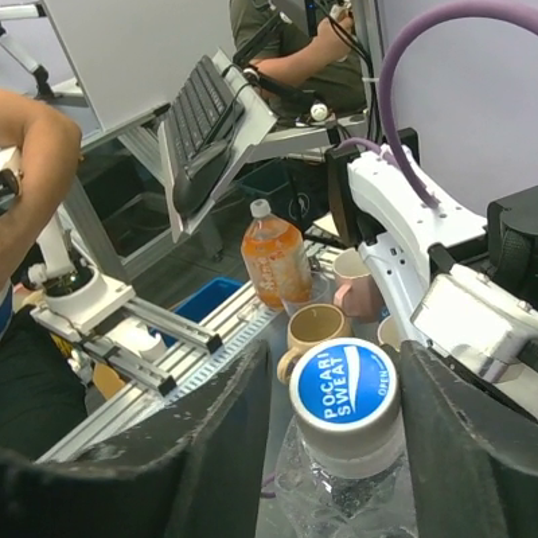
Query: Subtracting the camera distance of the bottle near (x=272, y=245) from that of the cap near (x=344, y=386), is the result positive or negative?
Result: negative
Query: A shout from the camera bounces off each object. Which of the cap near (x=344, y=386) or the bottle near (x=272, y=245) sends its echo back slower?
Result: the bottle
